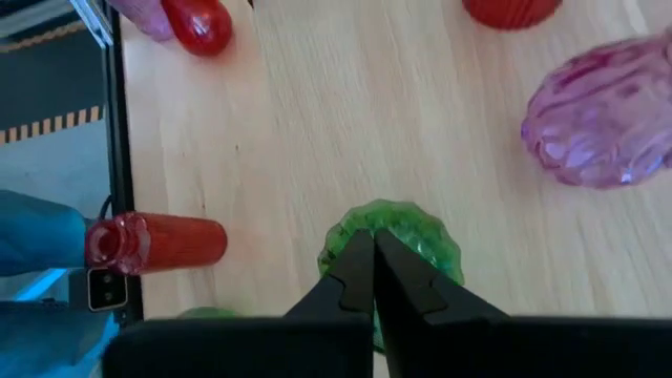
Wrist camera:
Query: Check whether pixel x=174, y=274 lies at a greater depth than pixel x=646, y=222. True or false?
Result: true
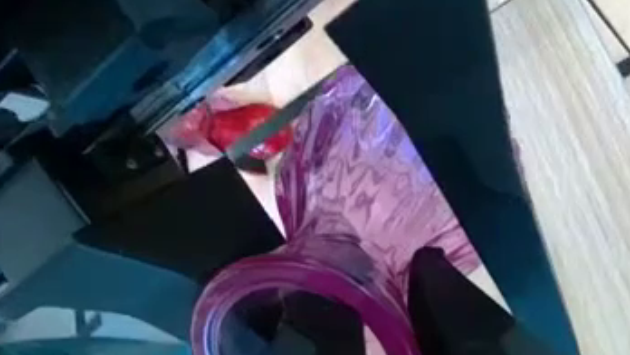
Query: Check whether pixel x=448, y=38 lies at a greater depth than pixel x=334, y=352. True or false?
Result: true
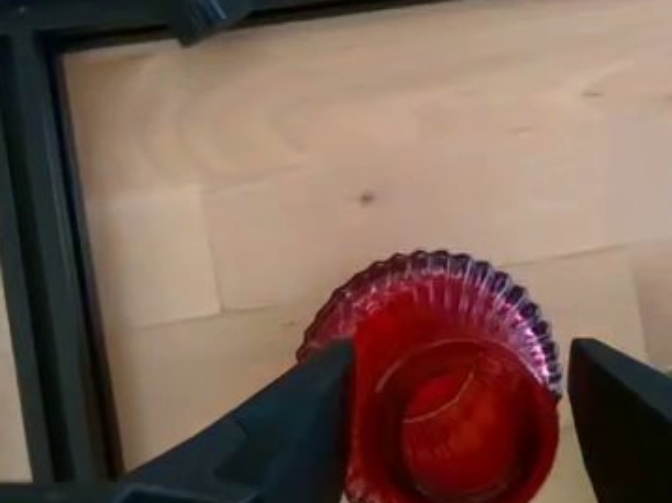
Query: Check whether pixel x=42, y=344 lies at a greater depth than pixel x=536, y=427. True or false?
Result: true
